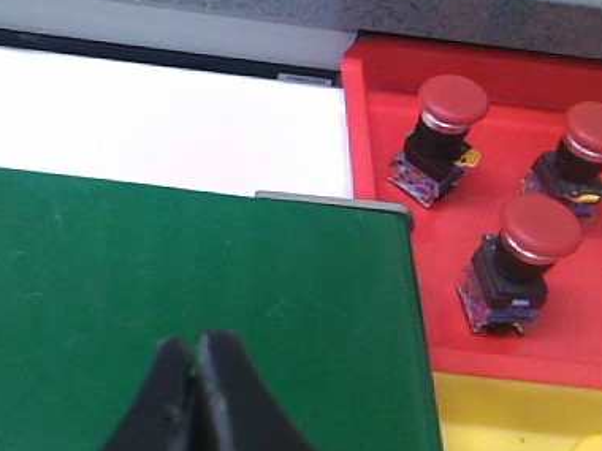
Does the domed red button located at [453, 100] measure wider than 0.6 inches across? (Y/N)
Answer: Y
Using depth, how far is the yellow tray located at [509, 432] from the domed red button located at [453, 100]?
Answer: 17.3 centimeters
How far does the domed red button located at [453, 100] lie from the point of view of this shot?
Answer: 42.8 centimeters
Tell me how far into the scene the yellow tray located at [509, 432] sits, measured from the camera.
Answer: 38.1 centimeters
